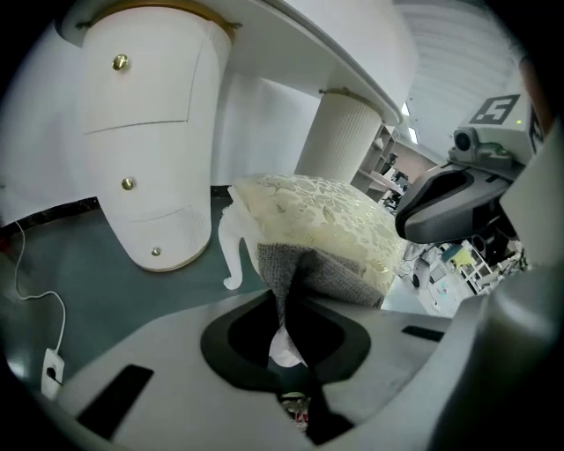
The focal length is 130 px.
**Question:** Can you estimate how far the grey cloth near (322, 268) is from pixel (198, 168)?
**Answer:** approximately 389 mm

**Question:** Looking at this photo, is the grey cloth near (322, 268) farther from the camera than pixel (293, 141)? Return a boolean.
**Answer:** false

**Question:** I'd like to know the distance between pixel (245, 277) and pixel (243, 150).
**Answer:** approximately 698 mm

